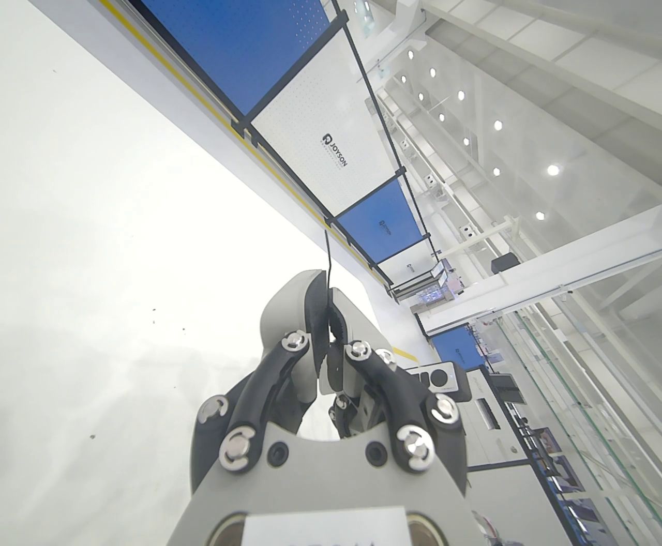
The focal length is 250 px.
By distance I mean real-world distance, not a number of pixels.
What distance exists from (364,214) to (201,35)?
2.029m

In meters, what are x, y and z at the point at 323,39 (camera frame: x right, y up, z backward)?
(-0.040, 1.686, -1.543)

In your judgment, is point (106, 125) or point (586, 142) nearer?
point (106, 125)

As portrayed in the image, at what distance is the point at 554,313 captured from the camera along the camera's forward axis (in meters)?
4.448

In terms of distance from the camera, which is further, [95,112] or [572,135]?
[572,135]

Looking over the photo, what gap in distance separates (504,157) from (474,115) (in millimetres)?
1090

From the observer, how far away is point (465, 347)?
4.241 metres

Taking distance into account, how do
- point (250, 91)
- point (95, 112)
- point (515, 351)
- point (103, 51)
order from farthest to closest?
point (515, 351) → point (250, 91) → point (103, 51) → point (95, 112)

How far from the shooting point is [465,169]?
5260 mm

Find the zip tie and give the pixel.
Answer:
(330,259)

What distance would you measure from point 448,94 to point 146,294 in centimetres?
696.9

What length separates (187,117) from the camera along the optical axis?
54.14 inches

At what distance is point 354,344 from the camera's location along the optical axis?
0.094 m

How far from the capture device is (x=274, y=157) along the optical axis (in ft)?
7.139

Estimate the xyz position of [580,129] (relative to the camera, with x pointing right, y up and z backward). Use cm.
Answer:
(360.7, 231.3, -322.7)

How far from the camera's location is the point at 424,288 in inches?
151.07

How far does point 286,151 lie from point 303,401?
2.476 metres

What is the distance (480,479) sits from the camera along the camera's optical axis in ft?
2.902
